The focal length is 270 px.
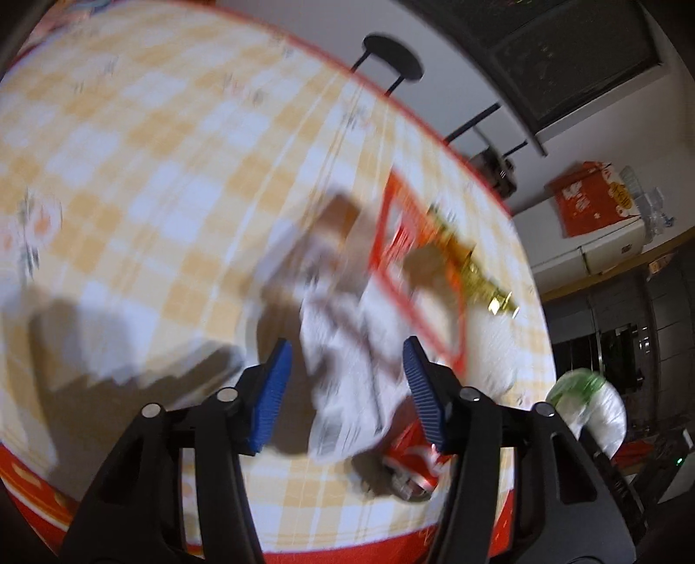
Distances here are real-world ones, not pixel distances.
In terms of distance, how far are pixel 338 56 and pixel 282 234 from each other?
3.896 feet

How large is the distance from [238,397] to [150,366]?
0.294 feet

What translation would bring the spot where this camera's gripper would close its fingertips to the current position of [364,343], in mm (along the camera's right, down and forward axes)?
(11, 8, 43)

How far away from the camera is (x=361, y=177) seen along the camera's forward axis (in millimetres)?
278

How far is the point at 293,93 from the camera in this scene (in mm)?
267

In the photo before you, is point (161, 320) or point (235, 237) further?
point (235, 237)

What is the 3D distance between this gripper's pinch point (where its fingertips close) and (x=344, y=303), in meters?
0.045

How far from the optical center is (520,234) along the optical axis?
1.563 metres

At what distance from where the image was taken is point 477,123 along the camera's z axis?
1.164 meters

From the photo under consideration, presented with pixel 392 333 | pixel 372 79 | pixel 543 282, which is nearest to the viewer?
pixel 392 333

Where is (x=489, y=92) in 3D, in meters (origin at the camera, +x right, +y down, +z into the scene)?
(0.719, -0.942, 0.969)

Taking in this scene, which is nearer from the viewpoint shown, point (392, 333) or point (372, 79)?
point (392, 333)

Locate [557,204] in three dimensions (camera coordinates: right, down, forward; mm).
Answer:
(1402, -492, 1328)

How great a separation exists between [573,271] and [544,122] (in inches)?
39.25

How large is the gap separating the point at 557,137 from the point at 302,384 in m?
1.870

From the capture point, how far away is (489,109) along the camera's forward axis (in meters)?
1.064

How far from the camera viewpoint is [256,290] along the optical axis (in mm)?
174

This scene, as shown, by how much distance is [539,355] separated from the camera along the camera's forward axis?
402 millimetres

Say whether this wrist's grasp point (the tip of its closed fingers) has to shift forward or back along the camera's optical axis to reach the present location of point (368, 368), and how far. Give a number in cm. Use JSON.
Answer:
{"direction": "forward", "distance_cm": 3.8}

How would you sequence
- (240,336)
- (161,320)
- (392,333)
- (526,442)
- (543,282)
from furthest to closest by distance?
(543,282) > (392,333) > (240,336) > (161,320) > (526,442)

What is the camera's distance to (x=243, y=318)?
162 mm

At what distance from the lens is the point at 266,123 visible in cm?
22.6

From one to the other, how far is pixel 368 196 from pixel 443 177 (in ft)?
0.698

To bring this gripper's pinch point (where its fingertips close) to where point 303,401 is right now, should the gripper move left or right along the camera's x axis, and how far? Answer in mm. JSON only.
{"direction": "left", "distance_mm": 29}

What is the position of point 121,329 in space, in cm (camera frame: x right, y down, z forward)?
(-13.2, 3.0, 11.3)

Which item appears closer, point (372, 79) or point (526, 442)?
point (526, 442)

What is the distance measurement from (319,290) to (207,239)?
9.1 centimetres
